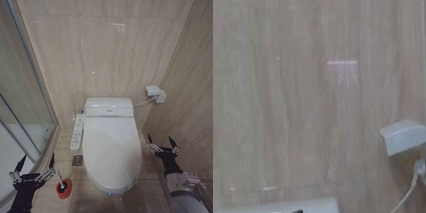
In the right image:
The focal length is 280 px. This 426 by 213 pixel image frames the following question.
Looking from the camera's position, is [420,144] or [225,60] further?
[225,60]

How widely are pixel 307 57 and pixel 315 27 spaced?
6.4 centimetres

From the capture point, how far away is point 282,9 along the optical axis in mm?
750

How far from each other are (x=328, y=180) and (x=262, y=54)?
302 mm

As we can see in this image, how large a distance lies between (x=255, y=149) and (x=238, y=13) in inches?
10.43

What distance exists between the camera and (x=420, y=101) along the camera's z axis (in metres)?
0.711

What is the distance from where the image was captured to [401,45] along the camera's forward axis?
0.723 metres

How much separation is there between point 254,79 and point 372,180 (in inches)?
14.53

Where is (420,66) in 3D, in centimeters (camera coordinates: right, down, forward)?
(27.3, -8.2, 71.6)

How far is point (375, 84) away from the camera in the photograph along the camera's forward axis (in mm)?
725

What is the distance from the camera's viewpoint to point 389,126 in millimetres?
712

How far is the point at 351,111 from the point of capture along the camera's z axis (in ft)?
2.391

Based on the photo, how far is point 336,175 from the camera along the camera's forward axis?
728mm

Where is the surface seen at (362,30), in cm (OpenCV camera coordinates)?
(11.5, -15.0, 73.3)

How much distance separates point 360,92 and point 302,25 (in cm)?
20.2

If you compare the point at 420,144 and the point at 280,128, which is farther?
the point at 280,128

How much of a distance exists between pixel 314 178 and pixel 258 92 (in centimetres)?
22.5

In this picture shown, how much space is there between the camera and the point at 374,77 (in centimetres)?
72.6

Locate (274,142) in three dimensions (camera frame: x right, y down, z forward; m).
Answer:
(-0.116, 0.072, 0.744)

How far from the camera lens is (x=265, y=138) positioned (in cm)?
74.5

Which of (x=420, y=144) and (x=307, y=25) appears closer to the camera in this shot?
(x=420, y=144)
